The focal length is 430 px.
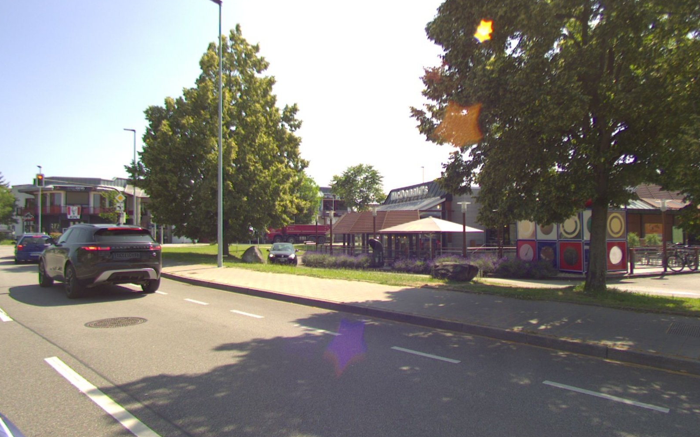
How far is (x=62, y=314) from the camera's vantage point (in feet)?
26.2

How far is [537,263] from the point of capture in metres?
17.8

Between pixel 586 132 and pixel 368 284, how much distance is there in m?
6.26

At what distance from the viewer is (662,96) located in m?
6.88

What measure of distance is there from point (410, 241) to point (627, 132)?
19.1 meters

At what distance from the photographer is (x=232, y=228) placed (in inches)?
868

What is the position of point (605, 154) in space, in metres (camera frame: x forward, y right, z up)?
(8.27, 4.90, 1.20)

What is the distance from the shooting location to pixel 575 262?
1823 cm

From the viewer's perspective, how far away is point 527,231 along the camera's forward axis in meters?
19.4

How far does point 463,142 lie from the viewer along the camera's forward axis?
964 centimetres

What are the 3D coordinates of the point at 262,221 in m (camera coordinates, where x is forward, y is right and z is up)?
(22.81, -4.61, -0.17)

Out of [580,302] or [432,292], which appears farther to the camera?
[432,292]

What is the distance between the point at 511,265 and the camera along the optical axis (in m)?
17.3

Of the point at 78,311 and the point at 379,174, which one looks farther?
the point at 379,174

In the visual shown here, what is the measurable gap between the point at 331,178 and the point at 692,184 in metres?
39.9

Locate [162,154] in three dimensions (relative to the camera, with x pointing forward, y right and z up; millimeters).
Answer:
(20578, -8895, 2931)

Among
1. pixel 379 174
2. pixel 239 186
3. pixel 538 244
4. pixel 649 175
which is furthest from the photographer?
pixel 379 174

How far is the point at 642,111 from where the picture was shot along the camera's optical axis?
7.78m

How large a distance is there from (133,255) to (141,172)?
43.8 feet

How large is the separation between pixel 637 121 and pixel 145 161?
70.3 feet

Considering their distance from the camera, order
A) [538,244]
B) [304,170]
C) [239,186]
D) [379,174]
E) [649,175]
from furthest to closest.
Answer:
[379,174] > [304,170] > [239,186] > [538,244] > [649,175]

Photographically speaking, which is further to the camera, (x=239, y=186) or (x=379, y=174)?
(x=379, y=174)

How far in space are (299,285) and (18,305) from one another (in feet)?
20.0
